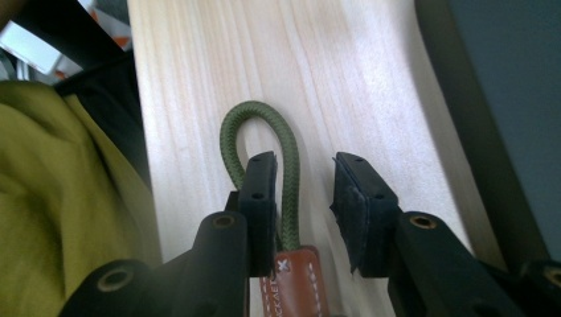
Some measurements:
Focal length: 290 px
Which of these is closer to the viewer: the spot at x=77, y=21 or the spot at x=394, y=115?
The spot at x=394, y=115.
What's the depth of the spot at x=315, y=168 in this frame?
Approximately 4.9 inches.
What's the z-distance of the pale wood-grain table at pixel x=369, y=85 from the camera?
Approximately 4.9 inches.
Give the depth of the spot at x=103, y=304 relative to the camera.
Approximately 2.0 inches.
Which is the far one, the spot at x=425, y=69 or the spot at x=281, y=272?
The spot at x=425, y=69.
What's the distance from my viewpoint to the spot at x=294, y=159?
Approximately 4.8 inches.
